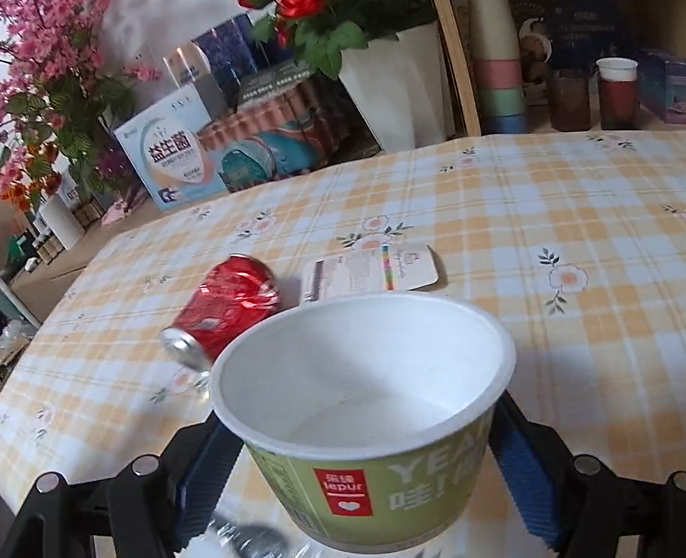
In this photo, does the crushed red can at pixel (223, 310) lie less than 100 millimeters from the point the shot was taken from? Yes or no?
No
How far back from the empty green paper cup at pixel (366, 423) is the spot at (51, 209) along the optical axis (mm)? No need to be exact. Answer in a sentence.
It's 857 millimeters farther away.
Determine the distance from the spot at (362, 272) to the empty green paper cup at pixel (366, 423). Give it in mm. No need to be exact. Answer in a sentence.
It comes to 185 millimeters.
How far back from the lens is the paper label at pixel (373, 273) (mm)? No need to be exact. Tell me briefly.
Estimated at 296 millimeters.
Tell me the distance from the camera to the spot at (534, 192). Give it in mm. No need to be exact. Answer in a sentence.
I'd say 330 millimeters.
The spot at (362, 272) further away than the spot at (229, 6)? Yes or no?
No
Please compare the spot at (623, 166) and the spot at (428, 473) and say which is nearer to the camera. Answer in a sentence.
The spot at (428, 473) is nearer.
